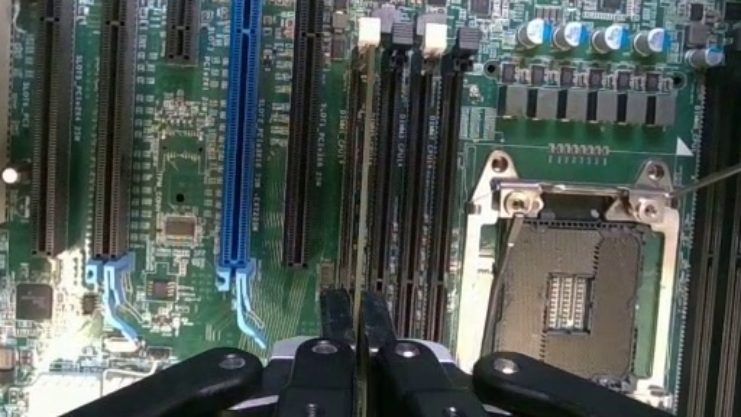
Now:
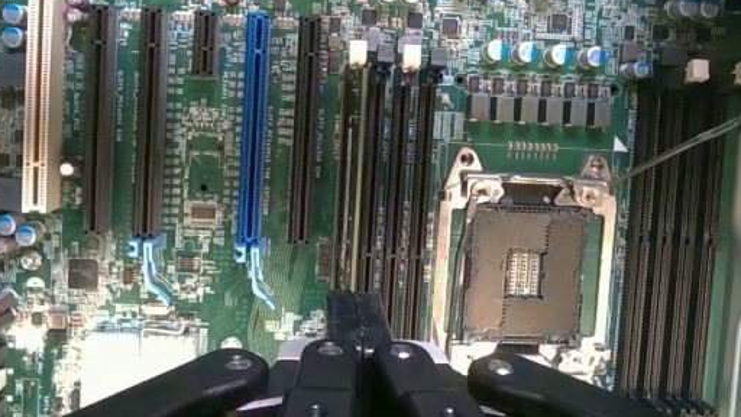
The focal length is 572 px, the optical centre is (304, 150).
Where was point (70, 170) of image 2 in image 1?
[14, 176]
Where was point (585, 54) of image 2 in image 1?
[645, 37]
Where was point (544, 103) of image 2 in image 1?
[595, 97]
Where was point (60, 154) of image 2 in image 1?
[4, 156]
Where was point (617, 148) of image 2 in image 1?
[680, 152]
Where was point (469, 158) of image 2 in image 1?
[502, 163]
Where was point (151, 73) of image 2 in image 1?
[114, 57]
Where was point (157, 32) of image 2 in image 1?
[121, 8]
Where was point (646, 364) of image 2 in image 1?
[714, 412]
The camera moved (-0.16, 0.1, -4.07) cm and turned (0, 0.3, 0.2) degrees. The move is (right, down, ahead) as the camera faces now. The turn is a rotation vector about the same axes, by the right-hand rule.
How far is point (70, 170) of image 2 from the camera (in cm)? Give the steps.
In image 1: (14, 176)
Lens distortion: small
With the camera's turn undone = (14, 176) rotated by (0, -0.3, -0.2) degrees = (10, 177)
Shift in x = 10 − 70 = -60 px
Pixels from centre = 10 − 304 = -294 px
Depth = (focal length × move right − pixels from centre × move ahead) ÷ shift = (572 × (-0.16) − (-294) × (-4.07)) ÷ (-60) = (-91.52 − 1196.58) ÷ (-60) = -1288.1 ÷ (-60) = 21.5 cm
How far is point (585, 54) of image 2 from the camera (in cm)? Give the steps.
In image 1: (645, 37)
Lens distortion: small
With the camera's turn undone = (645, 37) rotated by (0, -0.3, -0.2) degrees = (641, 36)
Shift in x = 641 − 585 = 56 px
Pixels from centre = 641 − 304 = 337 px
Depth = (focal length × move right − pixels from centre × move ahead) ÷ shift = (572 × (-0.16) − 337 × (-4.07)) ÷ 56 = (-91.52 − (-1371.59)) ÷ 56 = 1280.07 ÷ 56 = 22.9 cm
